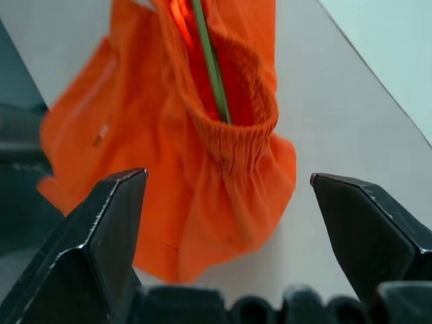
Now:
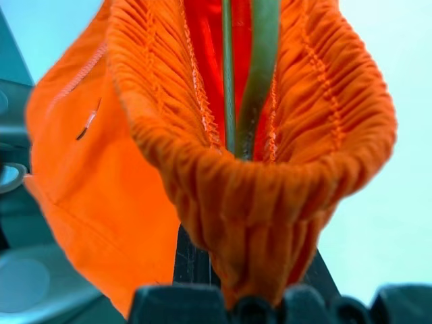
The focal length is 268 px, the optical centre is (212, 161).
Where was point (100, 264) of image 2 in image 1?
hidden
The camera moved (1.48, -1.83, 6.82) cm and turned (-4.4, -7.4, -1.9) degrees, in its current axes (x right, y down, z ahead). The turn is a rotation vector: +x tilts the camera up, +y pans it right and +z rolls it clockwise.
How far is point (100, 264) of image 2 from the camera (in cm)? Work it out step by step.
Same point in image 1: hidden, so can't triangulate
Depth by eye ≈ 17.4 cm
